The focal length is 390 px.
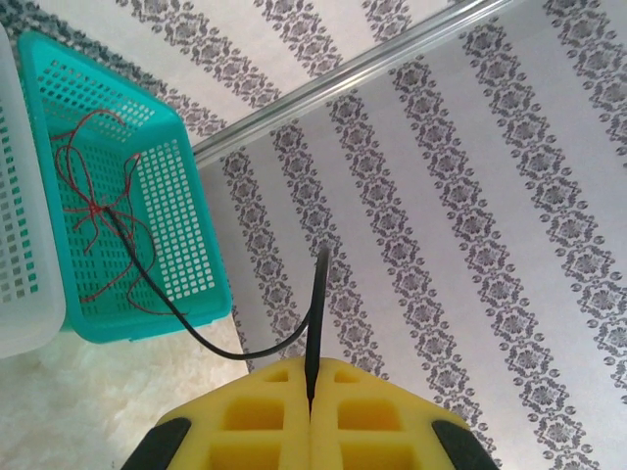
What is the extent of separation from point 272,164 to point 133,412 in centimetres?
52.5

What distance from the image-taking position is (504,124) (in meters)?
0.66

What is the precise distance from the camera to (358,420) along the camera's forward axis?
0.07m

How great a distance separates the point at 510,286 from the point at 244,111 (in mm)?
598

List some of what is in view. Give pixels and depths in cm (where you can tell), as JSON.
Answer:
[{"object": "black cable", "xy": [315, 305]}, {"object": "teal basket", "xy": [196, 255], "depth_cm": 59.0}, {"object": "red cables", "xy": [93, 211]}]

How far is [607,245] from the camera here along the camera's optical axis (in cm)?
59.4

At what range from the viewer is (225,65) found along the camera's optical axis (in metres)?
0.64

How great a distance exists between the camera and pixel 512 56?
65.6 cm

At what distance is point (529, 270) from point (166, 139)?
2.087ft

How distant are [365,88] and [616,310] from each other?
56.6cm

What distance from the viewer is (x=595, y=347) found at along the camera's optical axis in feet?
1.95

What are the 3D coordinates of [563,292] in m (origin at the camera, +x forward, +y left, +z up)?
(0.614, -0.413, -0.087)

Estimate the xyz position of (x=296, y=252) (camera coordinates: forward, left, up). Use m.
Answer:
(0.790, 0.022, -0.028)

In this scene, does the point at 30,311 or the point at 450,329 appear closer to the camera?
the point at 30,311

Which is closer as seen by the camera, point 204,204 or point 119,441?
point 119,441

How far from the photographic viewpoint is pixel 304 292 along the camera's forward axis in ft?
2.56

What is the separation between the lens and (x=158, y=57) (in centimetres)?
57.6

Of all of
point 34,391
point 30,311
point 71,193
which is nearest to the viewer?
point 30,311
